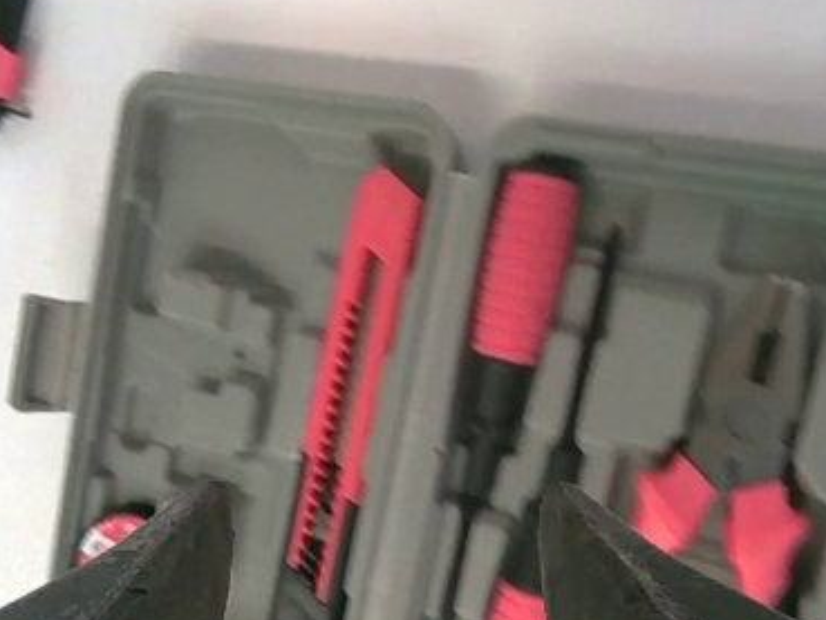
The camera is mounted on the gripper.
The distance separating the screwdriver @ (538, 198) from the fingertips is 12.6 cm.
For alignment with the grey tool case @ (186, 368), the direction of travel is left.
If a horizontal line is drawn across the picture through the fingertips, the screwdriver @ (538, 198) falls above it.
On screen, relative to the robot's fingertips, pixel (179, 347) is higher.
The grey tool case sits 30.7 cm from the camera.
